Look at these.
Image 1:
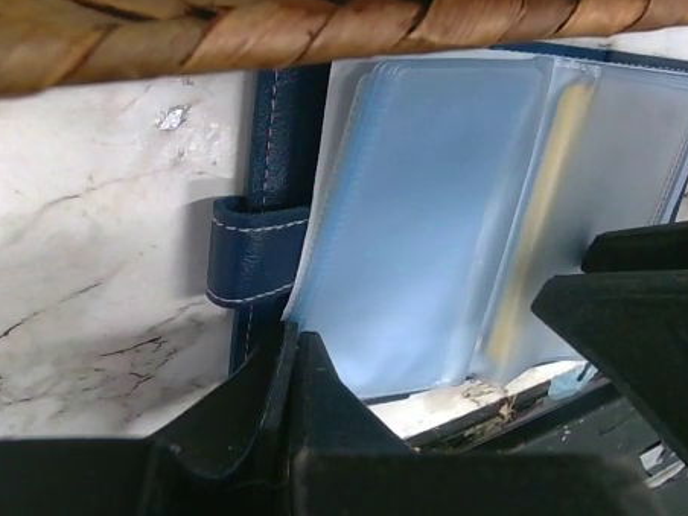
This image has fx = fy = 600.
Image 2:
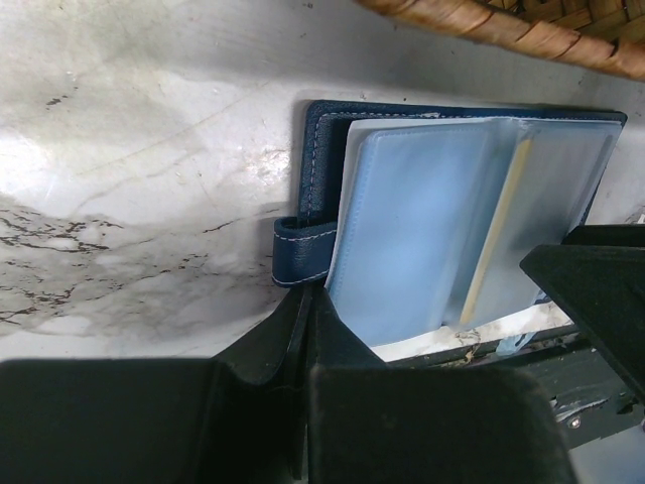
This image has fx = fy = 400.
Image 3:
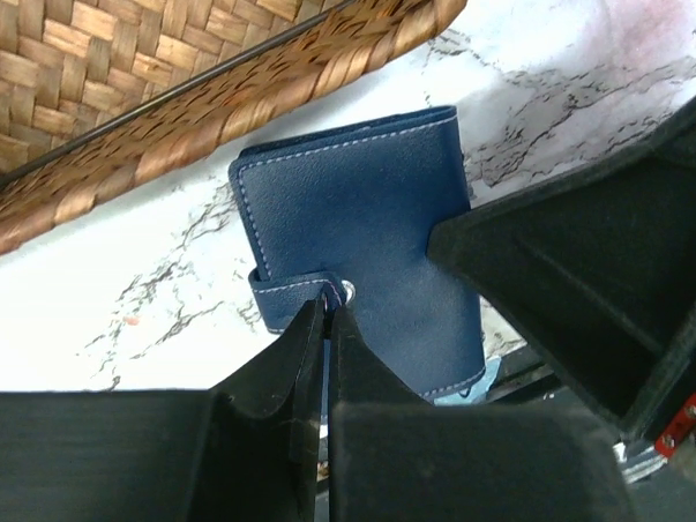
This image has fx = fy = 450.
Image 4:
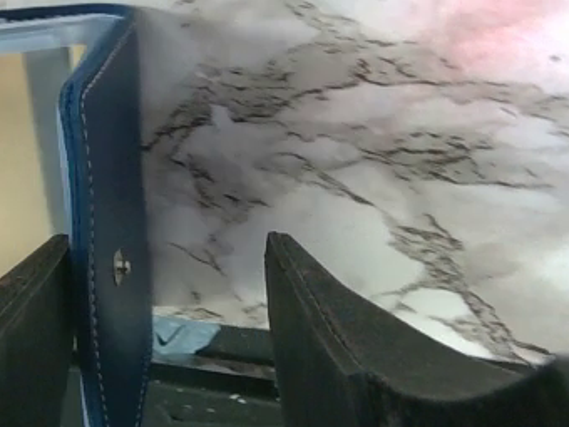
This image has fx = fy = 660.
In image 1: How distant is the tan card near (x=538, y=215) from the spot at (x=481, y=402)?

Approximately 7.2 cm.

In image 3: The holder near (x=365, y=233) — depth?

The camera is 15.1 cm from the holder near (x=365, y=233).

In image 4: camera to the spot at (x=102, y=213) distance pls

The depth is 14.0 cm.

